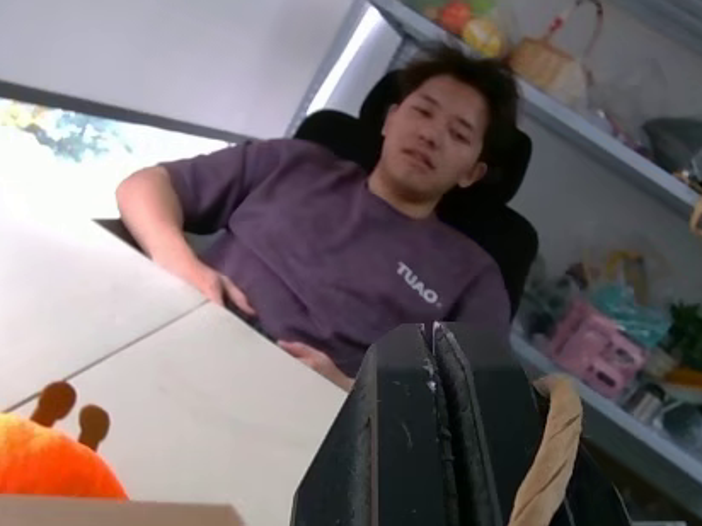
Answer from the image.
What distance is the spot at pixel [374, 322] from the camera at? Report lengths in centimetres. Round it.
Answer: 97 centimetres.
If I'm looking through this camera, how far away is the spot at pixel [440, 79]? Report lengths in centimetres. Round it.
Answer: 107 centimetres.
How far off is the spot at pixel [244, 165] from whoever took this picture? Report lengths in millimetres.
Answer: 1096 millimetres.
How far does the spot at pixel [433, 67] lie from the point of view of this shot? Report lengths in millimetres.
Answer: 1092 millimetres.
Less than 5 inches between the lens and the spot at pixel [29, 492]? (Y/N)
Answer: N.
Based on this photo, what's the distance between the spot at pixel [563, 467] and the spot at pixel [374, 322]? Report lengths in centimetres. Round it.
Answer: 91 centimetres.
